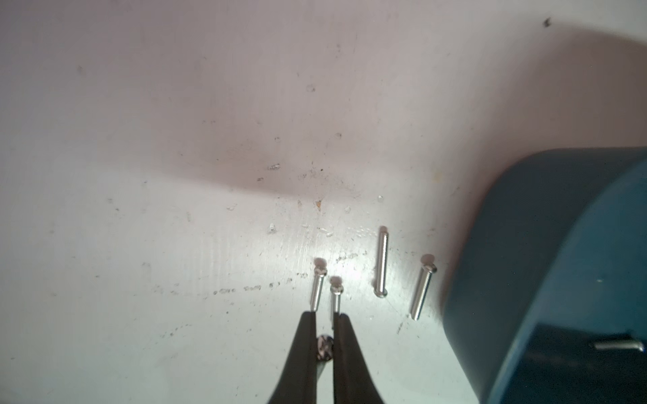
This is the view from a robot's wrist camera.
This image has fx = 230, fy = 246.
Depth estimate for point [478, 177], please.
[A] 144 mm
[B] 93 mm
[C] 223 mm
[A] 144 mm
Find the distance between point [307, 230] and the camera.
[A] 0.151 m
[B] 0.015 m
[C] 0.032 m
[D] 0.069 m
[A] 0.151 m
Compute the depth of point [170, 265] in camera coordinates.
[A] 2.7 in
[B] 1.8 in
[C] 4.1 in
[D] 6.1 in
[D] 6.1 in
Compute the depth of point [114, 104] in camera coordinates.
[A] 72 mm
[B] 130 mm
[B] 130 mm
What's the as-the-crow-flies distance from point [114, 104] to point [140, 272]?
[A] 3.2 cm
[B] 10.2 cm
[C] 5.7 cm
[B] 10.2 cm
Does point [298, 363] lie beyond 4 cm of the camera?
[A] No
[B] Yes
[B] Yes
